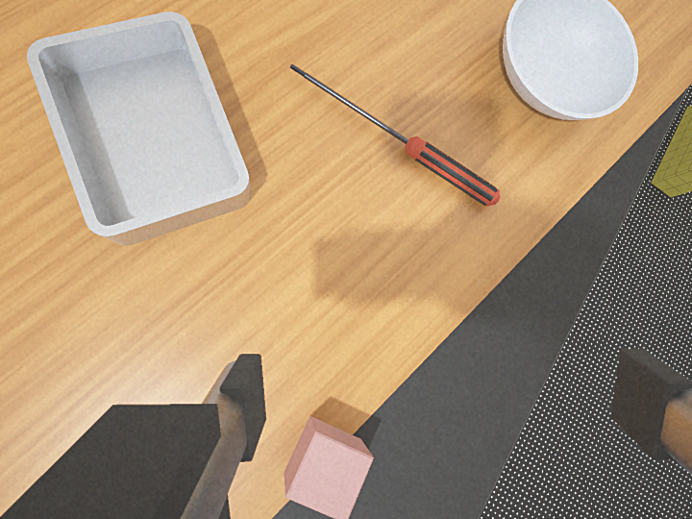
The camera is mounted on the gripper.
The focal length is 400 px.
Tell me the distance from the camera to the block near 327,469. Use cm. Around 18.9 centimetres.
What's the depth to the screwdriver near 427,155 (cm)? Around 24.2 centimetres.
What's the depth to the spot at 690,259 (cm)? Around 129.1 centimetres.
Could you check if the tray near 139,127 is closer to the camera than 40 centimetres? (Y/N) Y.
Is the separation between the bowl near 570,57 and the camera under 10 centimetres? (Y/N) N.
